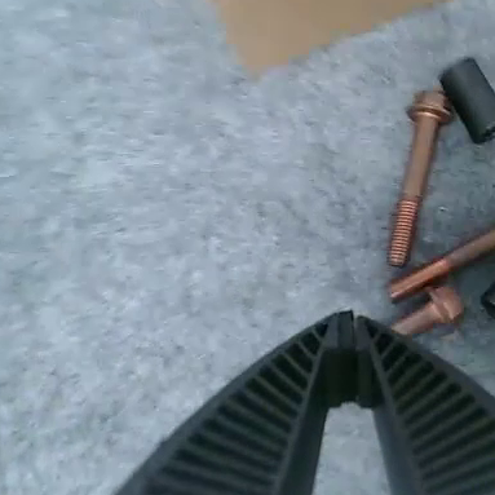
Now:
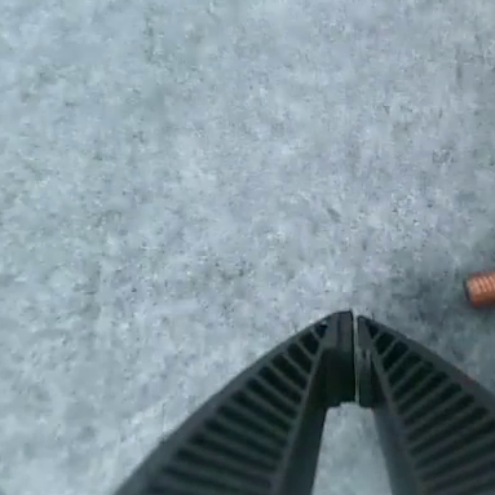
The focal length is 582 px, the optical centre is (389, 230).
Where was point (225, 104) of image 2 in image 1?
[71, 269]
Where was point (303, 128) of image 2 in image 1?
[140, 279]
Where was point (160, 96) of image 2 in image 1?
[14, 273]
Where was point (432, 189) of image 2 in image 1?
[252, 310]
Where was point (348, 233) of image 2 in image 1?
[191, 359]
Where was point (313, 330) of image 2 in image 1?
on the gripper
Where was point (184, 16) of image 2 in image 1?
[20, 196]
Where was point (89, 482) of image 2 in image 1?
out of view
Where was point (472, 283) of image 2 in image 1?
hidden
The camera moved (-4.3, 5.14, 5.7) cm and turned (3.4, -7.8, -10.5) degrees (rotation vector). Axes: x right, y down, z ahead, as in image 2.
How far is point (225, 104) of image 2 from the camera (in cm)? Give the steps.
Same point in image 1: (71, 269)
Lens distortion: small
With the camera's turn undone = (71, 269) rotated by (-3.4, 7.8, 10.5) degrees = (162, 252)
Disparity in y = 252 - 104 = 148 px
Pixels from centre = 252 - 230 = 22 px
Depth = (focal length · move down - pixels from centre · move ahead) / disparity = (582 · 5.14 - 22 · 5.7) / 148 = (2991.48 - 125.4) / 148 = 2866.08 / 148 = 19.4 cm
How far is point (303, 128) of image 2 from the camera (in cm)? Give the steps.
Same point in image 1: (140, 279)
Lens distortion: small
With the camera's turn undone = (140, 279) rotated by (-3.4, 7.8, 10.5) degrees = (220, 273)
Disparity in y = 273 - 128 = 145 px
Pixels from centre = 273 - 230 = 43 px
Depth = (focal length · move down - pixels from centre · move ahead) / disparity = (582 · 5.14 - 43 · 5.7) / 145 = (2991.48 - 245.1) / 145 = 2746.38 / 145 = 18.9 cm
